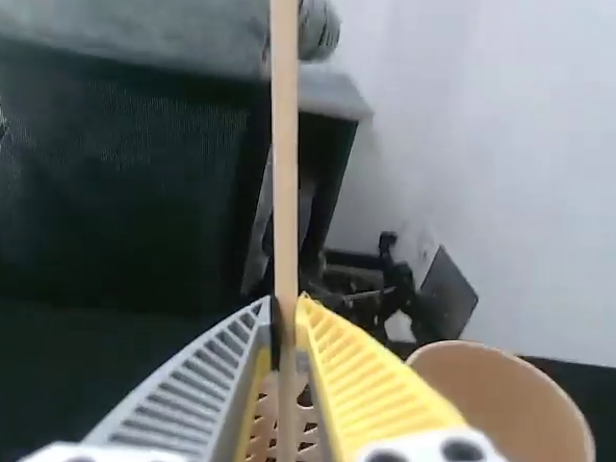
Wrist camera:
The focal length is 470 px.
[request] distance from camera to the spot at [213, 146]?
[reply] about 54.0 centimetres
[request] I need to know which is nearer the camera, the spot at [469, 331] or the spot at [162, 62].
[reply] the spot at [162, 62]
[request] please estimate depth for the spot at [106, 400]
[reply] about 36.8 centimetres
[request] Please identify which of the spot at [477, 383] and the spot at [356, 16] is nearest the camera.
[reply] the spot at [477, 383]
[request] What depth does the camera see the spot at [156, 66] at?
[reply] about 47.7 centimetres
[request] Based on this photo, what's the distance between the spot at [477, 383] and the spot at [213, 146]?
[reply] about 40.0 centimetres
